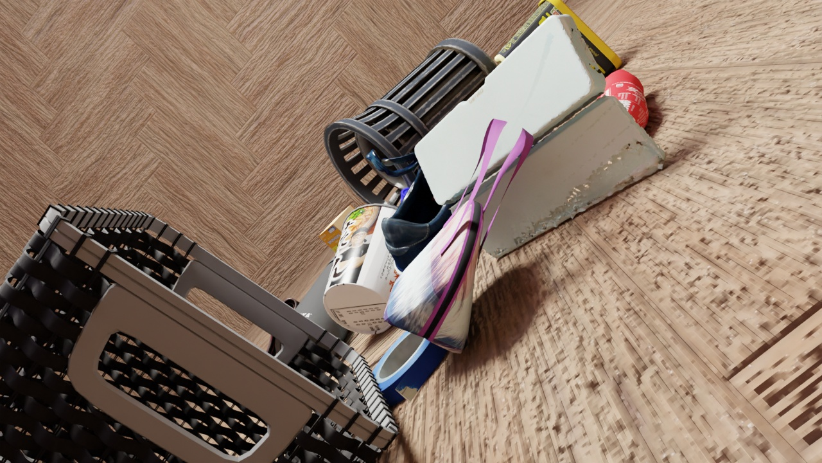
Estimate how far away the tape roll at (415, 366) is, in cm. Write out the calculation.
Edges: (435, 344), (387, 404)
True size across the line of sight ≈ 6.6 cm
Size in pixels = sqrt((435 - 387)^2 + (404 - 344)^2) = 77 px
Focal length ≈ 590 px
Depth = focal length * true size / size in pixels = 590 * 6.6 / 77 = 50.6 cm
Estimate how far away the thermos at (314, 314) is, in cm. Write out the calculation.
Edges: (268, 351), (349, 332)
True size across the line of sight ≈ 12.4 cm
Size in pixels = sqrt((349 - 268)^2 + (351 - 332)^2) = 83 px
Depth = focal length * true size / size in pixels = 590 * 12.4 / 83 = 88.1 cm
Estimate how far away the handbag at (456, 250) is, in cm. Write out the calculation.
Edges: (496, 119), (422, 338)
True size across the line of sight ≈ 17.7 cm
Size in pixels = sqrt((496 - 422)^2 + (338 - 119)^2) = 231 px
Depth = focal length * true size / size in pixels = 590 * 17.7 / 231 = 45.2 cm
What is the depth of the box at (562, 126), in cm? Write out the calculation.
Edges: (434, 199), (605, 80)
True size across the line of sight ≈ 17.1 cm
Size in pixels = sqrt((605 - 434)^2 + (199 - 80)^2) = 208 px
Depth = focal length * true size / size in pixels = 590 * 17.1 / 208 = 48.5 cm
